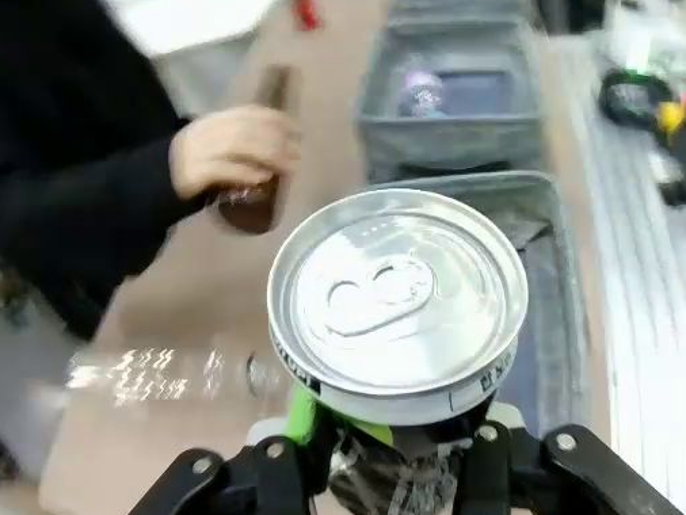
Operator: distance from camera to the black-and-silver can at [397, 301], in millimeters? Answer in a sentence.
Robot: From the lens, the black-and-silver can at [397, 301] is about 104 millimeters away.
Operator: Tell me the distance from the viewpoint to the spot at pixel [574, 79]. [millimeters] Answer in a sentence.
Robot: From the lens, the spot at pixel [574, 79] is about 868 millimeters away.
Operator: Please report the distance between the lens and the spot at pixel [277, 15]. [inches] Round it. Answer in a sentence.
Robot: The depth of the spot at pixel [277, 15] is 43 inches.
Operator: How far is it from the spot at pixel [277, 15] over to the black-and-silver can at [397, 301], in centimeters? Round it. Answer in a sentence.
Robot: Measured in 3D, the distance from the spot at pixel [277, 15] to the black-and-silver can at [397, 301] is 117 centimeters.
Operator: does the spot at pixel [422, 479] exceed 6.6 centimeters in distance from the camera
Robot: yep
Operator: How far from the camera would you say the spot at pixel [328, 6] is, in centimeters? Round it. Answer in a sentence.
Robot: The spot at pixel [328, 6] sits 104 centimeters from the camera.
